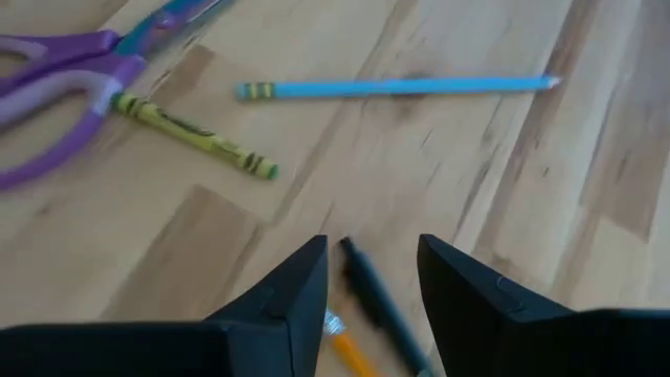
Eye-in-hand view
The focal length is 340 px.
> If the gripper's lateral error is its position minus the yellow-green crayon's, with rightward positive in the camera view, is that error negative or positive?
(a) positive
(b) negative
a
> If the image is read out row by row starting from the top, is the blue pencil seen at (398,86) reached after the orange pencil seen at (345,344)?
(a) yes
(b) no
b
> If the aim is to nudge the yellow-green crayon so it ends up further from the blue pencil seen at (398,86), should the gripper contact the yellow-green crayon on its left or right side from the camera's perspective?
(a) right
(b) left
a
